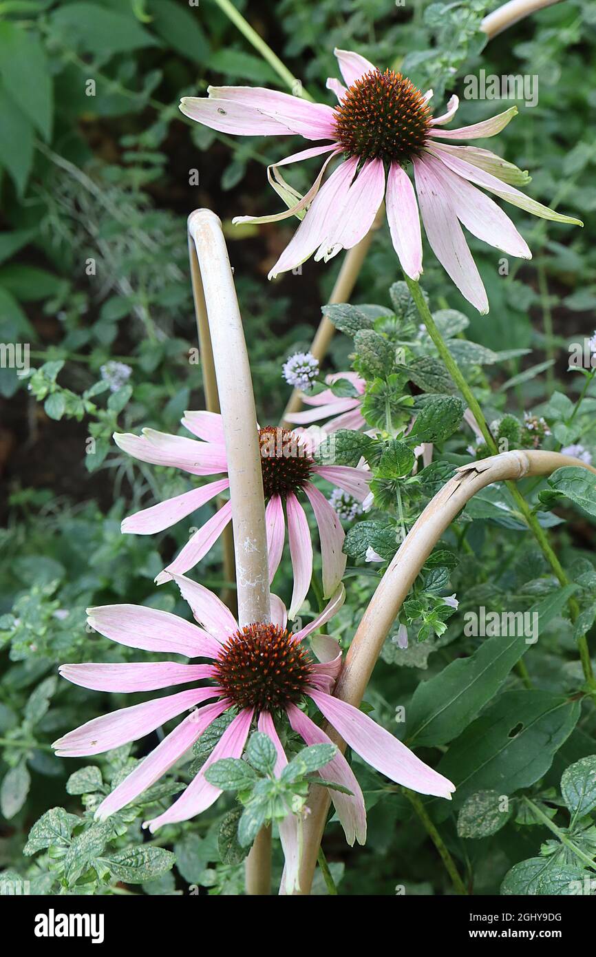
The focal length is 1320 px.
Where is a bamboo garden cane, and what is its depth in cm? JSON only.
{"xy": [241, 449], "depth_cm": 33.2}
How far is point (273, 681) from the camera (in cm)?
32.9
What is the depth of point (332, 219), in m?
0.355
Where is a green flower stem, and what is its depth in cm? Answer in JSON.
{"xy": [436, 840], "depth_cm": 39.6}
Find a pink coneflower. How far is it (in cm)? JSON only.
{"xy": [239, 687], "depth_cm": 33.0}
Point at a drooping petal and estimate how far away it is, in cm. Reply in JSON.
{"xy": [289, 818], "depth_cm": 31.6}
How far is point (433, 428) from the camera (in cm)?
36.3
